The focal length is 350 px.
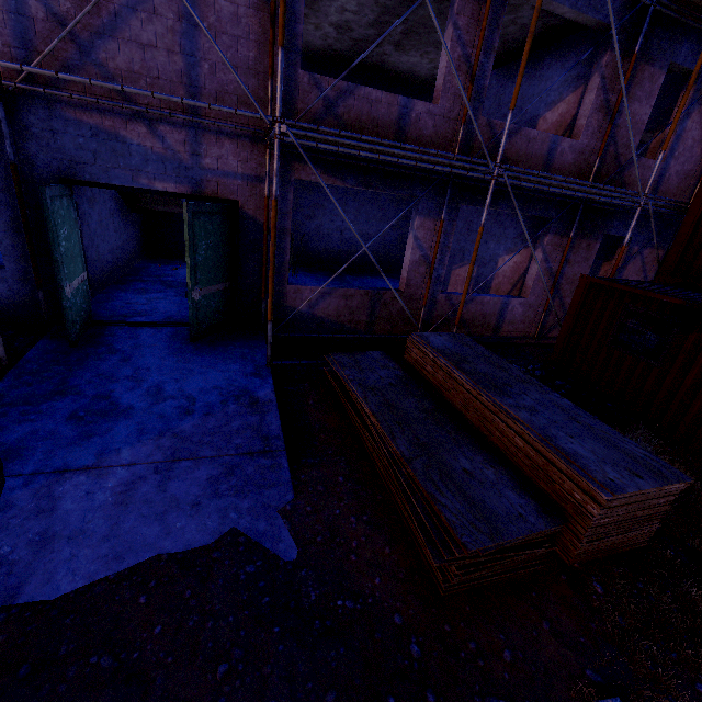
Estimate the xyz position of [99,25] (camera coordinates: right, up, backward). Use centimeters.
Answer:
(-393, 508, -548)

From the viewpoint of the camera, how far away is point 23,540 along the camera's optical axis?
132 inches

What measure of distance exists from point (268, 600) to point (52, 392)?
4546 mm

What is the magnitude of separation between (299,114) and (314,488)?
6.70 metres

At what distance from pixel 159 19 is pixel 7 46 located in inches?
89.0

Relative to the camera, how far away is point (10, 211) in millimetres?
6062

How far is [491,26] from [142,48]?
660 centimetres

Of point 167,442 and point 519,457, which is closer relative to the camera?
point 519,457

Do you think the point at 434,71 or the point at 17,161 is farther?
the point at 434,71

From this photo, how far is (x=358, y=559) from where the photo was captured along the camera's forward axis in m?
3.62

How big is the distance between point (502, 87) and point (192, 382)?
13.3m

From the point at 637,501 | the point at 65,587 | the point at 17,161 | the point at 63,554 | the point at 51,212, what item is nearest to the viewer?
the point at 65,587

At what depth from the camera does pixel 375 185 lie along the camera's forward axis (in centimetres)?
767

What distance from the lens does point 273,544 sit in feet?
12.1

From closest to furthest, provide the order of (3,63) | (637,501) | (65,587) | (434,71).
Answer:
(65,587)
(637,501)
(3,63)
(434,71)

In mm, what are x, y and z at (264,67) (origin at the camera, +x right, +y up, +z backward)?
(-1542, 5077, -6285)

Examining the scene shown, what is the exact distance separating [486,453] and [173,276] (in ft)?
35.5

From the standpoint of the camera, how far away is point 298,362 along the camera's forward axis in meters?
6.91

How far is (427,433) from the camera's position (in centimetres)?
466

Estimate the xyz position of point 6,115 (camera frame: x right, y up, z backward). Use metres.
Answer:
(-5.49, 3.74, -5.58)

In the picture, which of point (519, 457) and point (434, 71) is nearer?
point (519, 457)

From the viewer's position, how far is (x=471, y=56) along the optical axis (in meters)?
7.19

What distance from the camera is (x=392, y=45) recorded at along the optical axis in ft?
36.9
